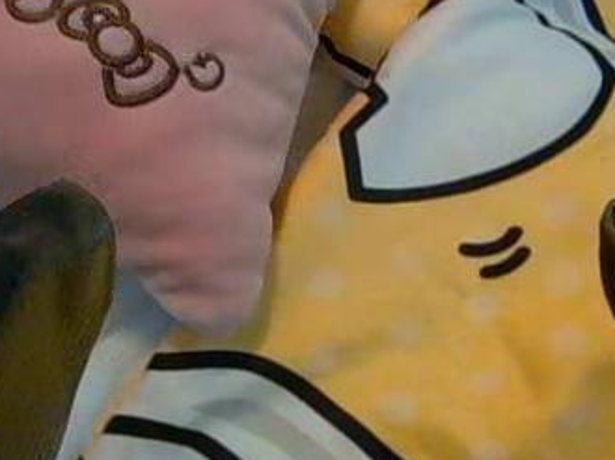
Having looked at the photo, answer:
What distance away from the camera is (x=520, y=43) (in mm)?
297

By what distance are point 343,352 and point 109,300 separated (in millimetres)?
155

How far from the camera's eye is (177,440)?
0.818 ft

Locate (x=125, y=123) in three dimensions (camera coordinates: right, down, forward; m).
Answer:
(-0.051, -0.029, 0.209)

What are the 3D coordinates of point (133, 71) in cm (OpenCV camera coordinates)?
(-4.9, -4.4, 20.8)

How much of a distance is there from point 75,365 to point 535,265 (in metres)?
0.20

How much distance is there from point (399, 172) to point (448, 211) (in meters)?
0.02

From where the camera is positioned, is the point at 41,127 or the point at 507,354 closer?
the point at 41,127

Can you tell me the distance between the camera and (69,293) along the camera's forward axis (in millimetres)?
87

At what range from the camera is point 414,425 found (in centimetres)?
24.7

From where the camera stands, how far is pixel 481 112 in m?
0.28

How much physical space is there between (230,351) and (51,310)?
6.98 inches

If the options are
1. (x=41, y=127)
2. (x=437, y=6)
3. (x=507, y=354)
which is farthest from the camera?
(x=437, y=6)

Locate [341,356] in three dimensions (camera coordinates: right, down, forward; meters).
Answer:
(0.011, 0.041, 0.255)

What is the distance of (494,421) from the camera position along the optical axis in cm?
24.6

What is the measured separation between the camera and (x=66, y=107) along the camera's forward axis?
8.09 inches

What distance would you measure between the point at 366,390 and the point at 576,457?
6.7 centimetres

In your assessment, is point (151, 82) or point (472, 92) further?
point (472, 92)

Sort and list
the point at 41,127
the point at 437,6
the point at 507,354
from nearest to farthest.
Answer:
the point at 41,127, the point at 507,354, the point at 437,6

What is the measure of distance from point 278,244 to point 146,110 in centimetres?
7.6

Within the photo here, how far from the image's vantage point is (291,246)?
0.27 metres

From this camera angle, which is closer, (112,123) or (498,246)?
(112,123)

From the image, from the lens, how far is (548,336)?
25.2 cm
